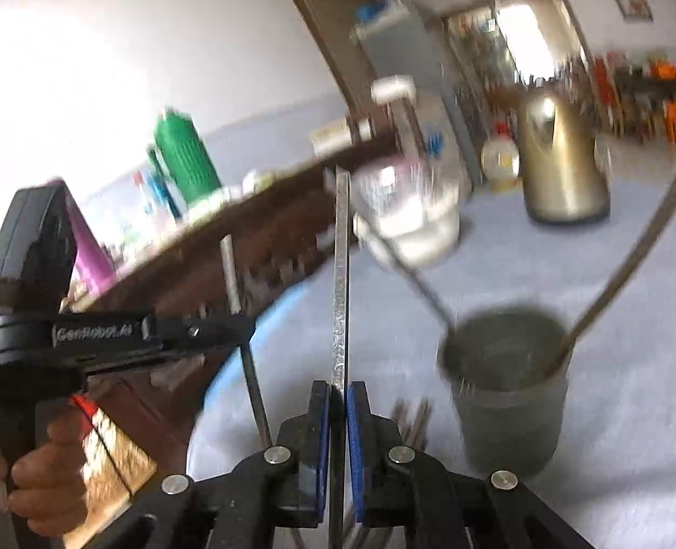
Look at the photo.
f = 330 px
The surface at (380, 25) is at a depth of 231.1 centimetres.
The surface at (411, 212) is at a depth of 45.5 centimetres.
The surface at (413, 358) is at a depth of 32.0 centimetres.
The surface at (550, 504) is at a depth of 13.5 centimetres.
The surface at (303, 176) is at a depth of 67.2 centimetres.
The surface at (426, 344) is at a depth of 33.1 centimetres.
